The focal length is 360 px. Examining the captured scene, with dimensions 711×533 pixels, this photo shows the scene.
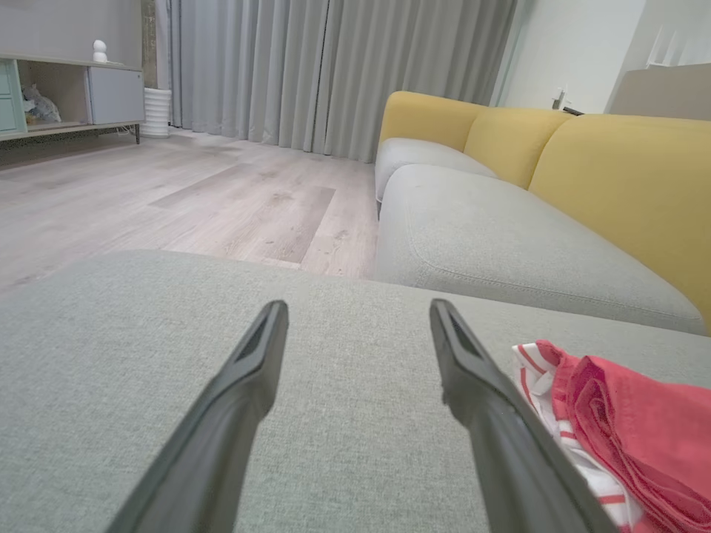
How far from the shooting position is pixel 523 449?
6.0 cm

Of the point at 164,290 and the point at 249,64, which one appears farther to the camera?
the point at 249,64

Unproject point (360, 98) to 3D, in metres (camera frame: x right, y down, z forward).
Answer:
(0.042, -1.545, 3.371)

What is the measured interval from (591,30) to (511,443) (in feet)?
8.090

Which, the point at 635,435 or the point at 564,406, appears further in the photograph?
the point at 564,406

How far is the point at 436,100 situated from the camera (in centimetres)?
263.2

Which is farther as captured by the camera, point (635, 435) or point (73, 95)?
point (73, 95)

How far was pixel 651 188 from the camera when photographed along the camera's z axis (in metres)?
0.881

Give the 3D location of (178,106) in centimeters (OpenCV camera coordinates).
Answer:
(-166.8, -150.8, 343.7)

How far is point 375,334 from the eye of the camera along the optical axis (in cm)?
30.0

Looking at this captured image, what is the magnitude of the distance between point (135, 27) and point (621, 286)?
355.3 centimetres

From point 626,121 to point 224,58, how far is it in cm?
327.9

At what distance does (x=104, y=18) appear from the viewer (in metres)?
2.439

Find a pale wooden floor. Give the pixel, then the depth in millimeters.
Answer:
[105,200], 1490 millimeters

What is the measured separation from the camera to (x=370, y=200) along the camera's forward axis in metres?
2.262

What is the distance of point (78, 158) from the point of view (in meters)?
1.993

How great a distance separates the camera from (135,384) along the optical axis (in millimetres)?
217

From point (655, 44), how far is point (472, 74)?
198.3 cm
